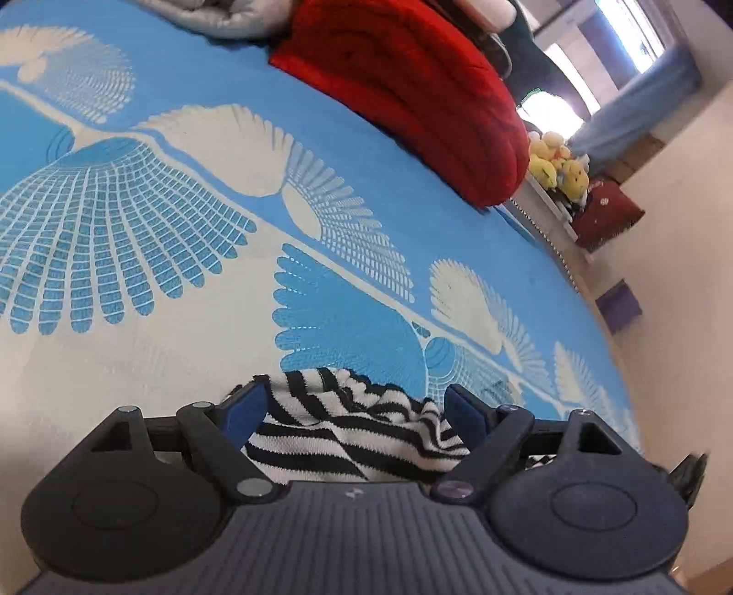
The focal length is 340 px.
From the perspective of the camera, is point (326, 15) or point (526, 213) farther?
point (526, 213)

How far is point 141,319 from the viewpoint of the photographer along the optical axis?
13.2 centimetres

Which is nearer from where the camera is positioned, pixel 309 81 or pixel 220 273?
pixel 220 273

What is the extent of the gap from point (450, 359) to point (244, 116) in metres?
0.296

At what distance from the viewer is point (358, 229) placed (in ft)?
0.998

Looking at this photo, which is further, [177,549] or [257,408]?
[257,408]

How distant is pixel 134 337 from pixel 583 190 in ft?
5.330

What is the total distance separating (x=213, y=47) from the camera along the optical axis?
0.352 metres

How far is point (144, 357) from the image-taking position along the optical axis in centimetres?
12.4

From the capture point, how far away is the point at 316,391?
0.558 ft

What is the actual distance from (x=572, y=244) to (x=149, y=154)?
5.319 feet

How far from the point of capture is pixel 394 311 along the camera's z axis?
0.268 meters

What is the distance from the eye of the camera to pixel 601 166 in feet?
4.919

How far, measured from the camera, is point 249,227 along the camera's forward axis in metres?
0.210

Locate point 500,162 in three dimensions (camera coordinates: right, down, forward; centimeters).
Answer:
(27.7, -28.1, 58.1)

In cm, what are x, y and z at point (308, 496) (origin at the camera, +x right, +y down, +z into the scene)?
(-0.9, 3.5, 5.6)

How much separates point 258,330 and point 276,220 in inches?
3.71

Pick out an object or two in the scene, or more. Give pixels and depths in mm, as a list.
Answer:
- black-and-white striped garment (347, 434): 162 mm
- red quilted blanket (412, 87): 485 mm
